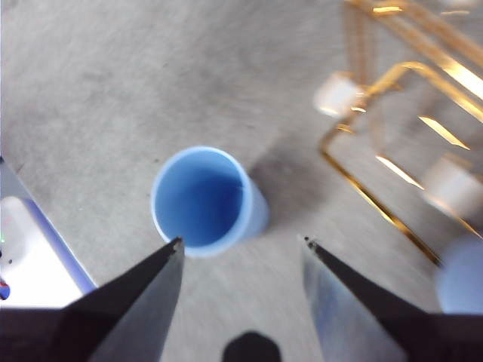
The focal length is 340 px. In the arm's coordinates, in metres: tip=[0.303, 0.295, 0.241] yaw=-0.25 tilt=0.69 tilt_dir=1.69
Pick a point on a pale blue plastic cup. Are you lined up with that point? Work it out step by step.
Pale blue plastic cup: at (207, 203)
Spot straight below the gripper: (311, 269)
Error right in the image: about -0.098 m
Error up in the image: about 0.063 m
Image right, in the arm's axes = (cos(yaw), sin(yaw)) = (cos(-0.25), sin(-0.25)) = (0.969, -0.247)
Image up, in the arm's axes = (-sin(yaw), cos(yaw)) = (0.247, 0.969)
Move = error right * image right + error up * image up = -0.098 * (0.969, -0.247) + 0.063 * (0.247, 0.969) = (-0.079, 0.085) m
Target = tip + move = (0.303, 0.295) + (-0.079, 0.085) = (0.224, 0.380) m
Distance to move = sqrt((-0.079)^2 + 0.085^2) = 0.116 m
Lined up (within 0.02 m)? 0.116 >= 0.02, so no
